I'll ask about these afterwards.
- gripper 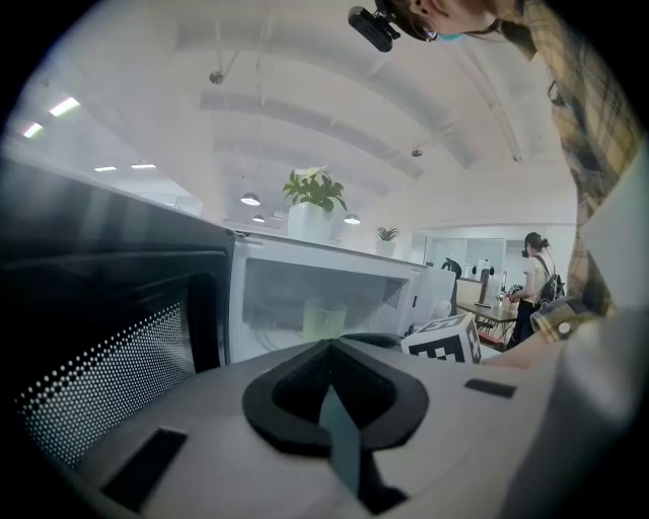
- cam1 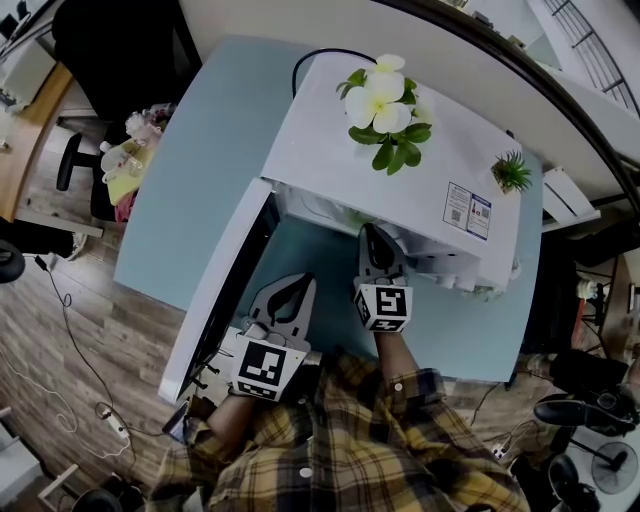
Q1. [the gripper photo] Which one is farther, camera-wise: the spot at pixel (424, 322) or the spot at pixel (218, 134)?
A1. The spot at pixel (218, 134)

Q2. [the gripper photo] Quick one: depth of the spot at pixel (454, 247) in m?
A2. 3.80 m

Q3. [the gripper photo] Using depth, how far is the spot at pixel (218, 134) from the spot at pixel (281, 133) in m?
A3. 1.56 m

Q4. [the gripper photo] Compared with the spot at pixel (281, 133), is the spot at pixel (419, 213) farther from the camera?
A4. Yes

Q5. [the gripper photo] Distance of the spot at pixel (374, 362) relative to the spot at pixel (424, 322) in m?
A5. 0.27 m

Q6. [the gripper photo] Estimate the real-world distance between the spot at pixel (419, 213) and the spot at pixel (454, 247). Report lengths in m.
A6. 1.60 m

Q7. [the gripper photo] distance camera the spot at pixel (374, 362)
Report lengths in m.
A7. 0.07 m

